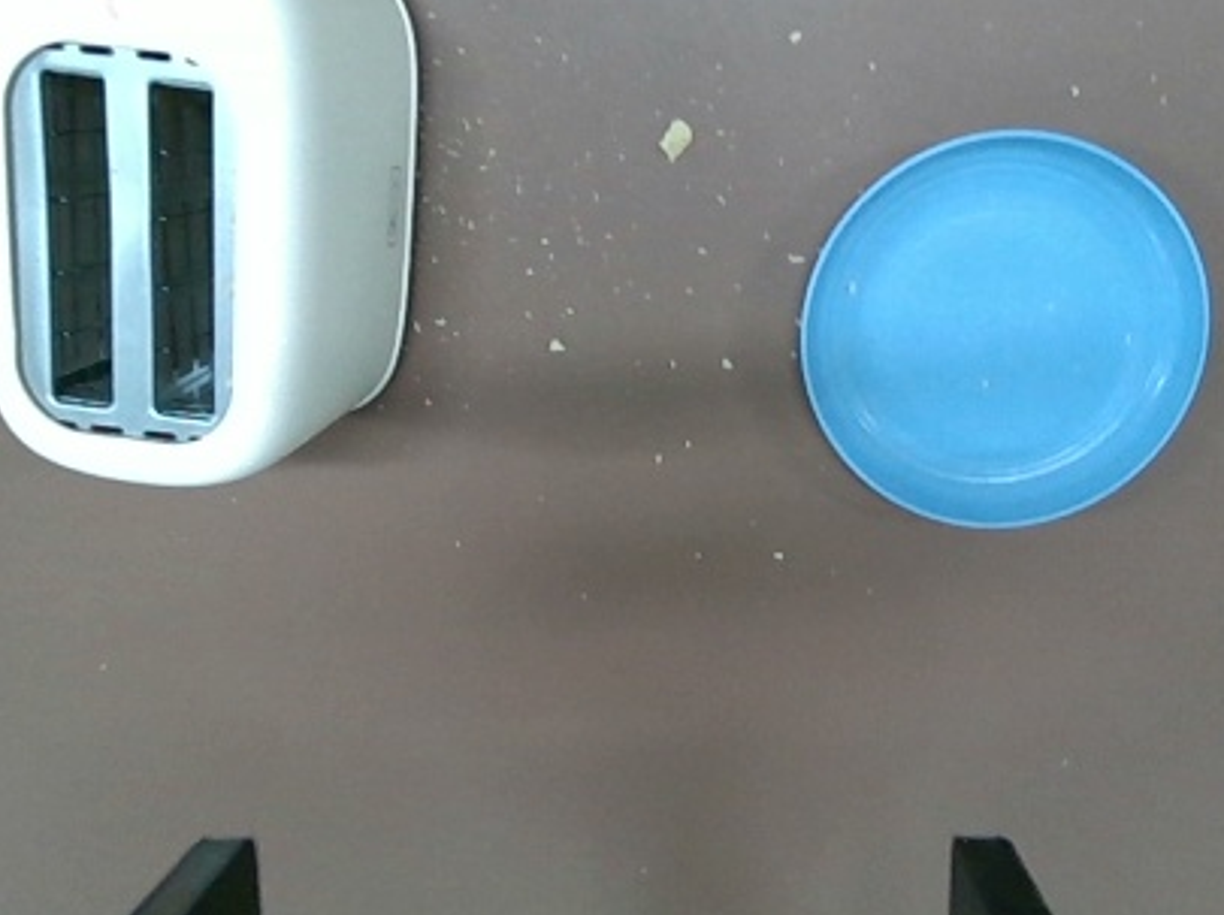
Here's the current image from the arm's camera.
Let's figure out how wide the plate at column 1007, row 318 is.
approximately 19.9 centimeters

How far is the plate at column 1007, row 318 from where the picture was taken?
approximately 59.4 centimeters

